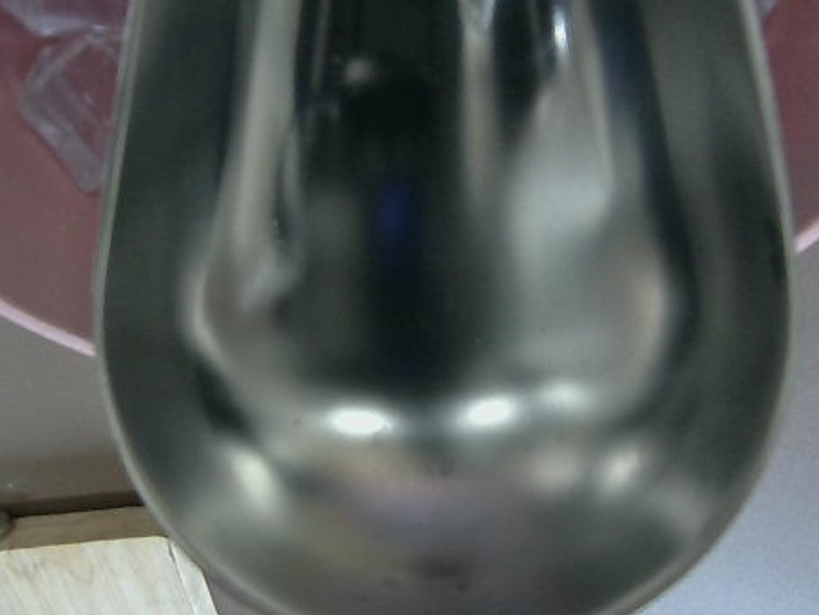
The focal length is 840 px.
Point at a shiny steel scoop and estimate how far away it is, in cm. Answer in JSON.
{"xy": [335, 127], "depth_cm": 14.8}
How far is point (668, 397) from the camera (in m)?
0.13
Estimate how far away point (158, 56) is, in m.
0.13
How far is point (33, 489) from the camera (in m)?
0.30
